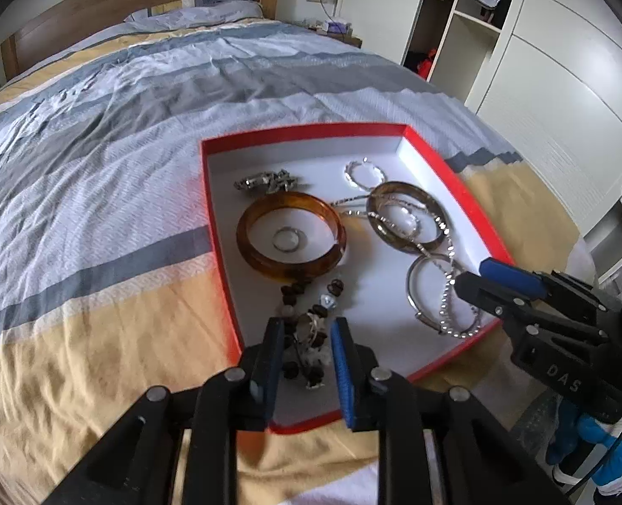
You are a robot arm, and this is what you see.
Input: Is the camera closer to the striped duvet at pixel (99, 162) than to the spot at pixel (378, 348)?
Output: no
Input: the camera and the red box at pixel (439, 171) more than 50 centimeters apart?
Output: no
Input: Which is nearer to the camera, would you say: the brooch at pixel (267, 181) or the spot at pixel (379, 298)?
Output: spot at pixel (379, 298)
